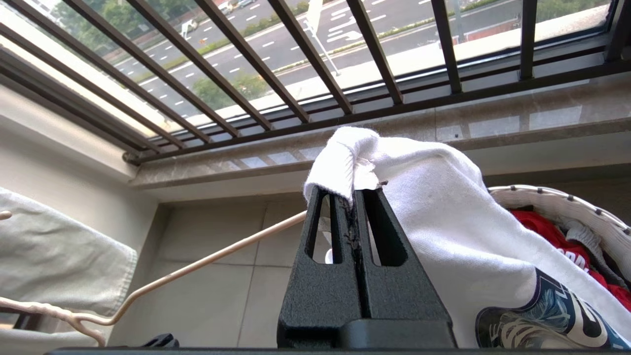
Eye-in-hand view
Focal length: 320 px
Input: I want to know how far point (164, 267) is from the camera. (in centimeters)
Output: Estimated at 143.3 centimeters.
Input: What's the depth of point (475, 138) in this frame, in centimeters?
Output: 69.0 centimeters.
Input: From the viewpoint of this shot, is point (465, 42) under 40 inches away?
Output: Yes
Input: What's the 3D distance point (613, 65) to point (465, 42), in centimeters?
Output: approx 25.7 centimeters
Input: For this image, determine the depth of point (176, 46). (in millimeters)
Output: The depth is 734 millimeters.
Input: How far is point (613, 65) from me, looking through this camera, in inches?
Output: Around 22.3 inches.
